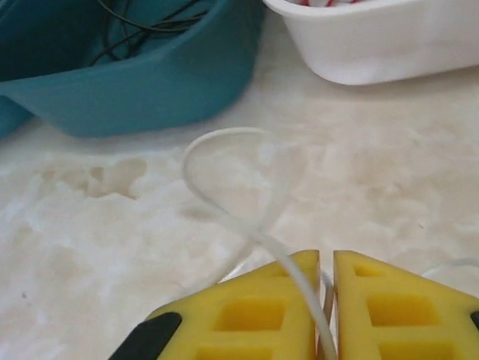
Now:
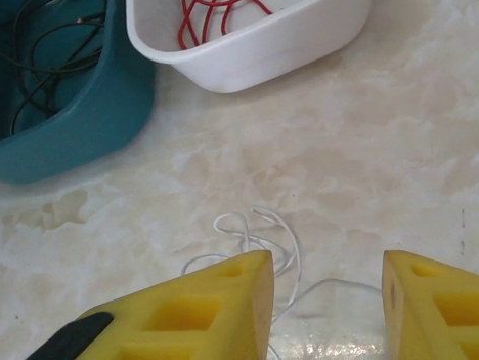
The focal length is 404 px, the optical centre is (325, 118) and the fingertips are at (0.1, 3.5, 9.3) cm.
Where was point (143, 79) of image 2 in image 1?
[246, 49]
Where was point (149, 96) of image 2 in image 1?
[247, 71]
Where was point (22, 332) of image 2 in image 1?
[24, 317]
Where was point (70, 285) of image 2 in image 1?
[98, 272]
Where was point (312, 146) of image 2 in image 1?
[452, 169]
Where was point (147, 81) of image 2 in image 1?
[250, 52]
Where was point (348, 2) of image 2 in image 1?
out of view
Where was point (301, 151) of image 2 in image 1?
[435, 172]
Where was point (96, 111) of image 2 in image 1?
[191, 63]
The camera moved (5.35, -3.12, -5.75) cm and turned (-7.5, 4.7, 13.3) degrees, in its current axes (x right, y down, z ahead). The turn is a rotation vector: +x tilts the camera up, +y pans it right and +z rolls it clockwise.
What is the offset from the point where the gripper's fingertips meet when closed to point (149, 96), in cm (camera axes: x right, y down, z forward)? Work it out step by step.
Same point in image 1: (247, 71)
Lens distortion: small
Corrected for the turn = (247, 71) rotated by (7.5, -4.7, -13.3) degrees = (195, 39)
Shift in y = 39 − 96 = -57 px
Pixels from centre = 39 − 118 = -79 px
Depth = (focal length × move down − pixels from centre × move ahead) / shift = (404 × (-3.12) − (-79) × (-5.75)) / (-57) = (-1260.48 − 454.25) / (-57) = -1714.73 / (-57) = 30.1 cm
Right of the camera = (x − centre x) × depth / focal length = (149 − 325) × 30.1 / 404 = -13.1 cm
Down from the camera = (y − centre y) × depth / focal length = (96 − 118) × 30.1 / 404 = -1.6 cm
Offset = (right, down, depth) − fingertips = (-13.1, -1.6, 30.1) − (0.1, 3.5, 9.3) = (-13.2, -5.1, 20.8) cm
Between the fingers? no
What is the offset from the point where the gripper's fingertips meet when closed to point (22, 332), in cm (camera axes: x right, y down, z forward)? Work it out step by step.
Same point in image 1: (24, 317)
Lens distortion: too large to triangulate
Estimated depth ≈ 25.1 cm
Right of the camera ≈ -19.1 cm
Down from the camera ≈ 13.5 cm
Offset = (right, down, depth) − fingertips = (-19.1, 13.5, 25.1) − (0.1, 3.5, 9.3) = (-19.2, 10.0, 15.8) cm
Between the fingers? no
